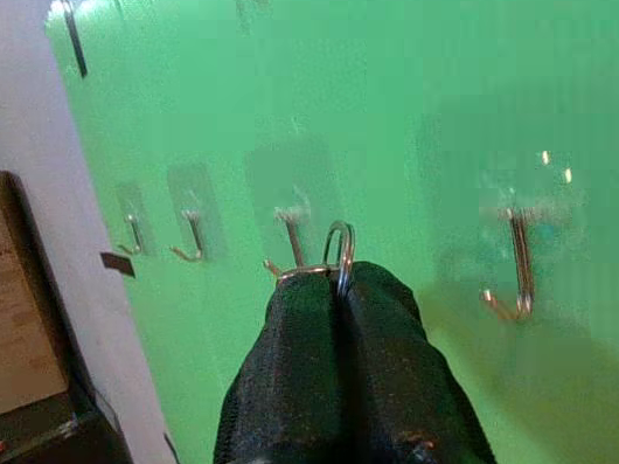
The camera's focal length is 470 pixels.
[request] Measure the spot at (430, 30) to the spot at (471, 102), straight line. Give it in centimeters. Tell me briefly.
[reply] The straight-line distance between the spot at (430, 30) and the spot at (471, 102) is 1.8 cm.
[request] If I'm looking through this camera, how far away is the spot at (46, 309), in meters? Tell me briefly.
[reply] The spot at (46, 309) is at a depth of 0.766 m.
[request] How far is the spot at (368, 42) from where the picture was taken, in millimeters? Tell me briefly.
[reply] From the viewpoint of this photo, the spot at (368, 42) is 118 mm away.
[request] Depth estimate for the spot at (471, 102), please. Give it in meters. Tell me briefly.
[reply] The distance from the camera to the spot at (471, 102) is 0.102 m.
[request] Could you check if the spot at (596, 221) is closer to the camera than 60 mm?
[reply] no
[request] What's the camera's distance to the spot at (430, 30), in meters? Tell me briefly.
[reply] Along the camera's viewing axis, the spot at (430, 30) is 0.104 m out.
